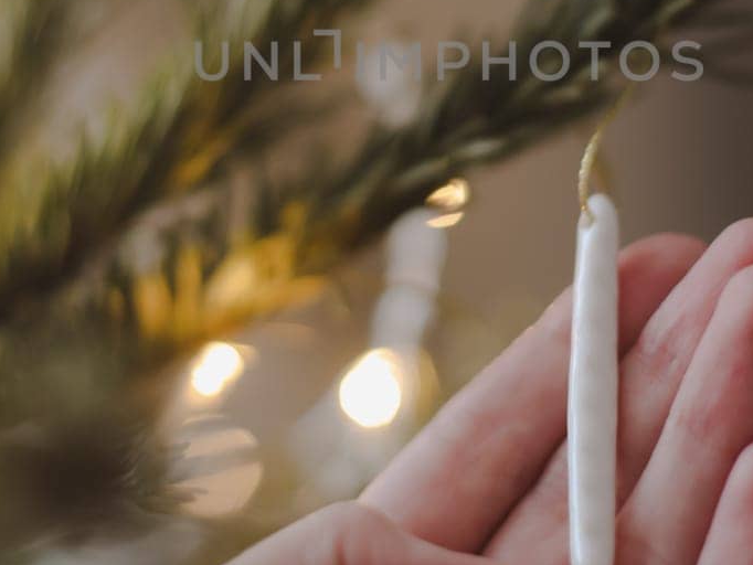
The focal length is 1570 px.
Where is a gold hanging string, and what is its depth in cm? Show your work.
Pixel: (597, 155)
Edge pixels: (582, 213), (624, 87)
Size in the image = √((624 − 582)² + (213 − 87)²) = 133 px
True size ≈ 2.0 cm
Depth = focal length × true size / size in the image = 1570 × 2.0 / 133 = 23.6 cm
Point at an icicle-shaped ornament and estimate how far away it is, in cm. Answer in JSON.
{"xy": [592, 398], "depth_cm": 23.3}
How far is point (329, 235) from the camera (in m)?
0.269
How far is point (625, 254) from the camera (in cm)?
23.2
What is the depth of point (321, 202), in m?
0.270
